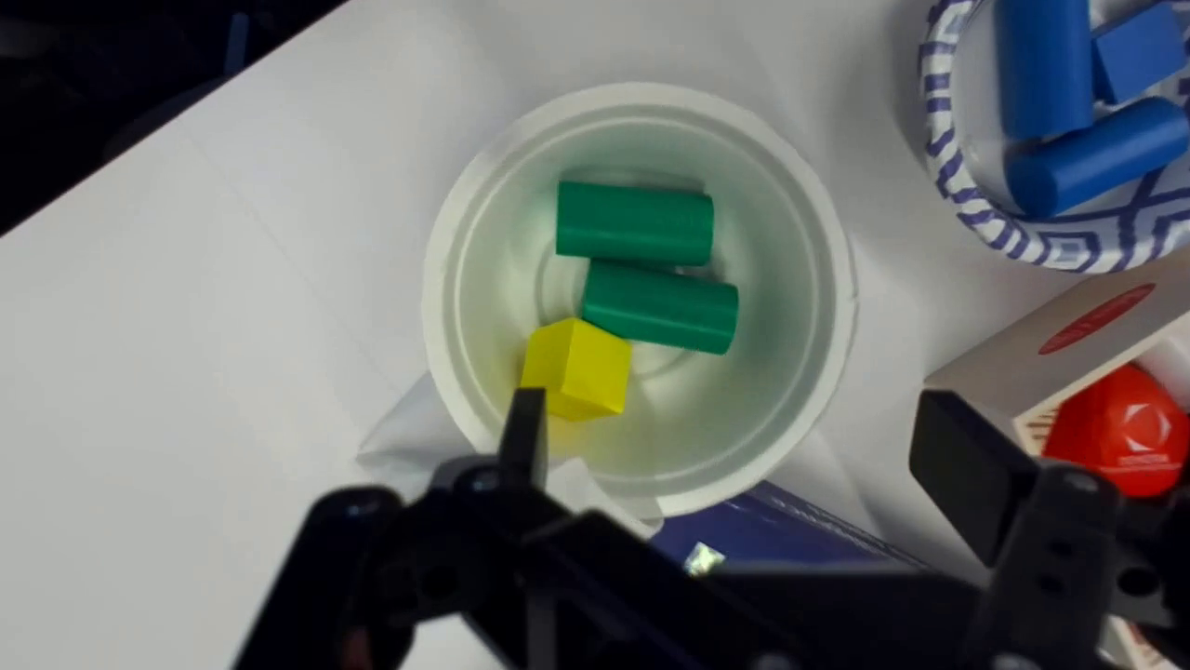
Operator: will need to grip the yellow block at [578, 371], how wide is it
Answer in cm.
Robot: 4.3cm.
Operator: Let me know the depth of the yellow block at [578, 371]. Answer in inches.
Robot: 10.1in.
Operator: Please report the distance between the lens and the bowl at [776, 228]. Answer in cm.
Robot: 26.6cm.
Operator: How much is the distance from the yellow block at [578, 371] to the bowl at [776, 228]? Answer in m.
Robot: 0.095m.
